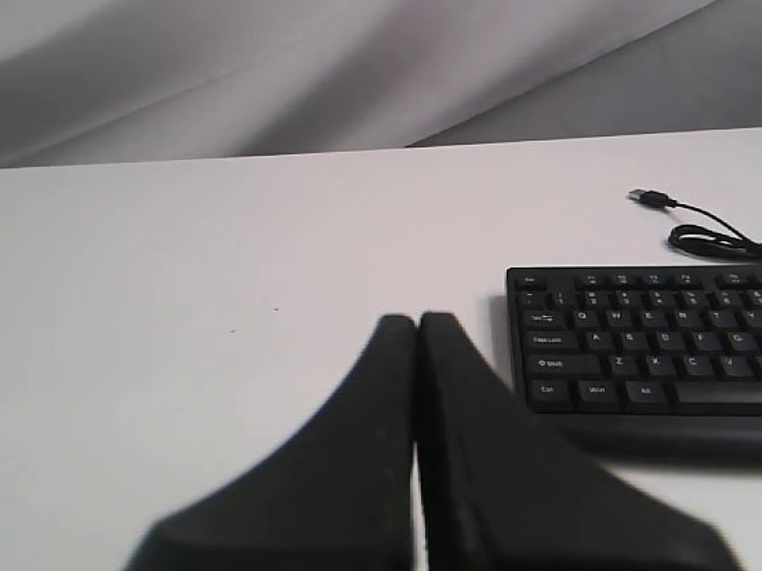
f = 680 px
Input: To aim at the space bar at pixel (x=695, y=397), must I shift up or down in what my camera sees?
Output: Down
Input: left or right to line up w/ the space bar at pixel (x=695, y=397)?
Output: Right
Input: How much lateral travel brings the tool tip in line with the keyboard at pixel (x=719, y=363)?
Output: Right by 15.9 centimeters
Input: How far does the space bar at pixel (x=695, y=397) lie from the point of view of this shot?
Output: Roughly 34.2 centimeters
Input: The keyboard at pixel (x=719, y=363) — how far ahead of the fingertips along the approach axis?
Output: Roughly 20.5 centimeters
